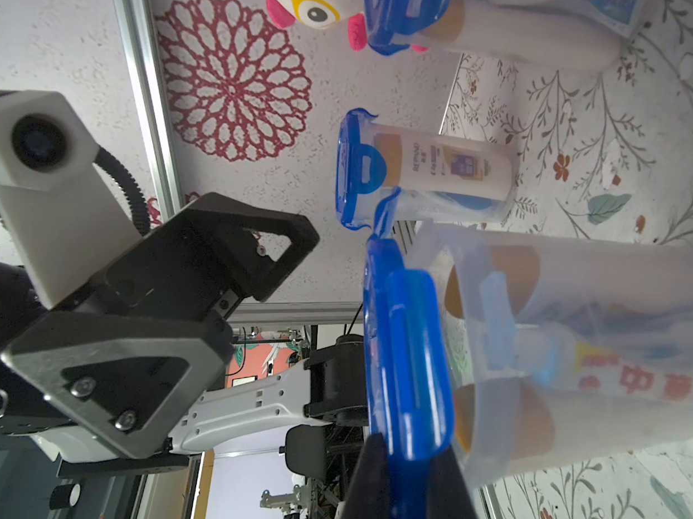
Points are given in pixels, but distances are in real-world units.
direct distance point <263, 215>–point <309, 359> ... 252 mm.
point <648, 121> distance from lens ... 177 mm.
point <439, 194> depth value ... 305 mm.
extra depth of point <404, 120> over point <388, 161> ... 293 mm.
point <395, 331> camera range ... 92 mm.
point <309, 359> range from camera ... 426 mm.
